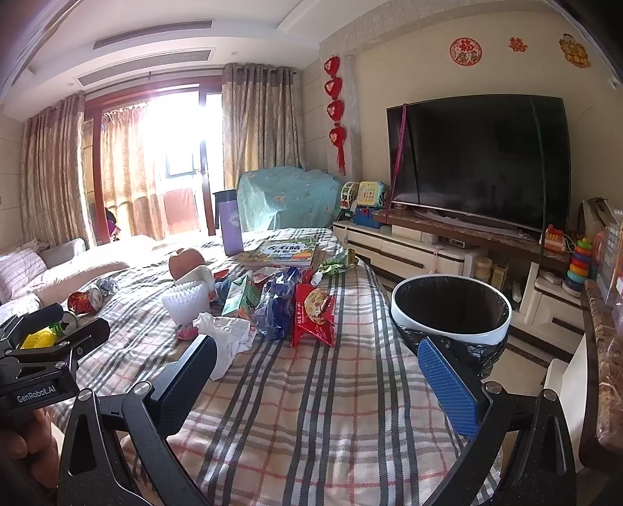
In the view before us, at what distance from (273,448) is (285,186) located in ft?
6.99

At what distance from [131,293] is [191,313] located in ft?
0.88

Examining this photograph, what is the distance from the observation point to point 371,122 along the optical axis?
1774mm

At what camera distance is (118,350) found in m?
0.27

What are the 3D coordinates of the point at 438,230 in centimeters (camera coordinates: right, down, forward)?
(65.8, -20.2, 117.0)

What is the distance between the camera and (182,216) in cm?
344.0

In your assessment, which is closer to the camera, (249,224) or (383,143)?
(383,143)

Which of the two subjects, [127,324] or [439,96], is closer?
[127,324]

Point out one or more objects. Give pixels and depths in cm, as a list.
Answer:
- red snack bag [314, 315]: 30.2 cm
- black liner [452, 311]: 40.7 cm

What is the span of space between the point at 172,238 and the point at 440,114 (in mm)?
3926

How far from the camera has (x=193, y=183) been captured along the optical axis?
3410 mm

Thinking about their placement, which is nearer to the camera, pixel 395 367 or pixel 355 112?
pixel 395 367

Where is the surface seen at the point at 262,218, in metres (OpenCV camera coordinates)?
(-0.468, -0.426, 2.002)

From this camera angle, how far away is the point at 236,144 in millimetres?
2279

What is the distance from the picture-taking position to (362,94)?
5.693 ft

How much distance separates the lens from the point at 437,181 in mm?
1282

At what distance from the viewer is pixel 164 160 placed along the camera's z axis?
3.00m

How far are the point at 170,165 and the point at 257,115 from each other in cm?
186.9
